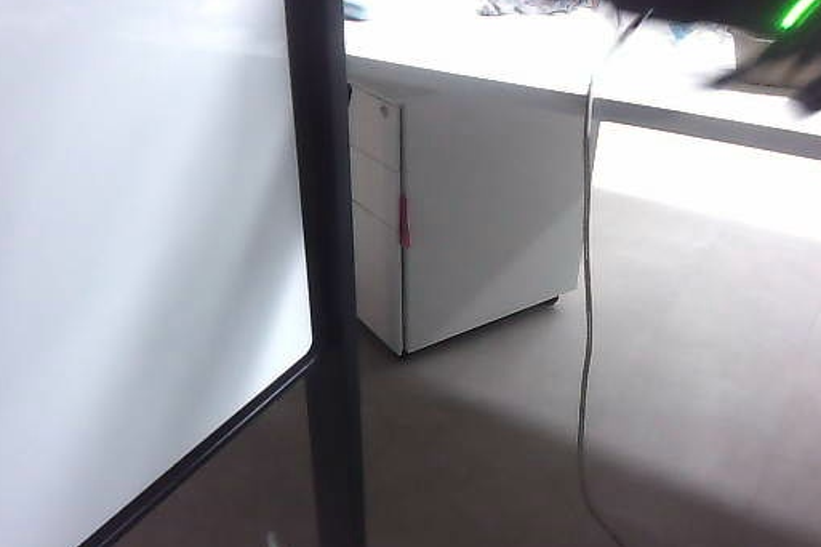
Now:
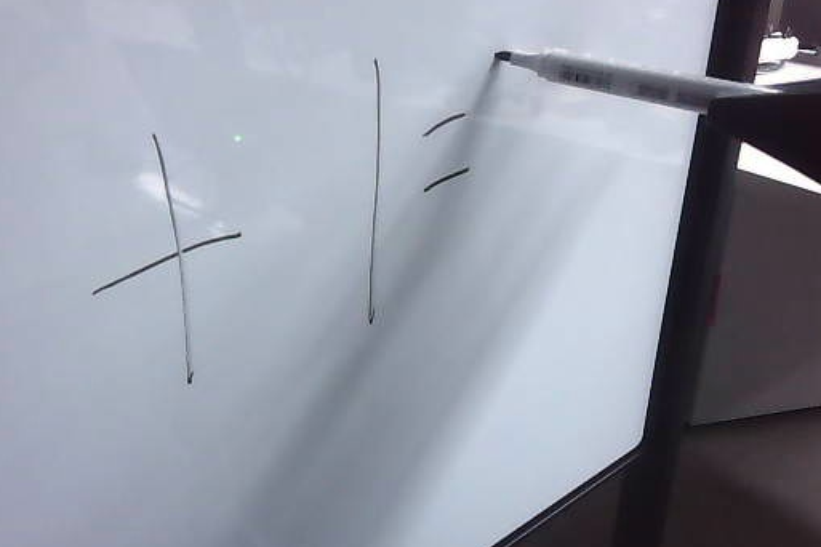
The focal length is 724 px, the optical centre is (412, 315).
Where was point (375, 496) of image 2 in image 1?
out of view
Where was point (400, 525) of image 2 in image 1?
out of view
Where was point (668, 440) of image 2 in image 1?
[343, 339]
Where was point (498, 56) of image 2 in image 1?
out of view
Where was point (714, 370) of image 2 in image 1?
[419, 293]
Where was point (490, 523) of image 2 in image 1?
[107, 481]
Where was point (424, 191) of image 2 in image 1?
out of view
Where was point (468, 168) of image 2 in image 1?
out of view
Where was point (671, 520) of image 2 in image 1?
[401, 448]
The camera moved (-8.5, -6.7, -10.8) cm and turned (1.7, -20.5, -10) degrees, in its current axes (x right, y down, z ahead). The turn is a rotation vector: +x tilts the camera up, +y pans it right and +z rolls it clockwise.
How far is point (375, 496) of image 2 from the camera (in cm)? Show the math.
In image 1: out of view, so can't triangulate
Depth by eye ≈ 42.3 cm
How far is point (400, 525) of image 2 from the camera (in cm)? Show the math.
In image 1: out of view, so can't triangulate
Depth by eye ≈ 44.9 cm
